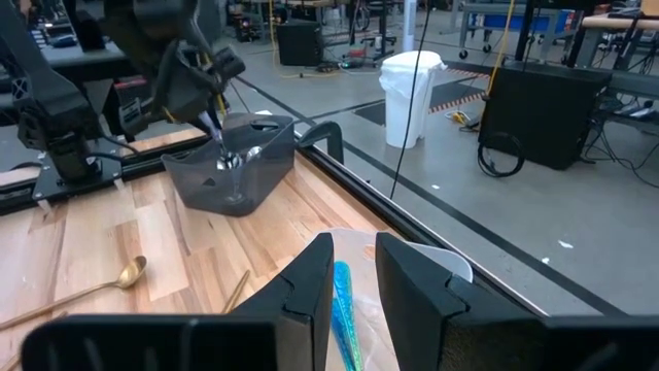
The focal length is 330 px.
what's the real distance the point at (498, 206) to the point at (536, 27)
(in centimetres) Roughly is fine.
Somewhere around 283 cm.

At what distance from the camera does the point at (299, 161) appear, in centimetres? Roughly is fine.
The point at (299, 161) sits about 62 cm away.

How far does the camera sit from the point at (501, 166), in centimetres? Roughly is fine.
It's 208 cm away.

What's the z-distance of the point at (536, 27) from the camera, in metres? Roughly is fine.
Its depth is about 3.53 m.

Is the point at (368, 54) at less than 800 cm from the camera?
Yes

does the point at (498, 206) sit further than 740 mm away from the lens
Yes

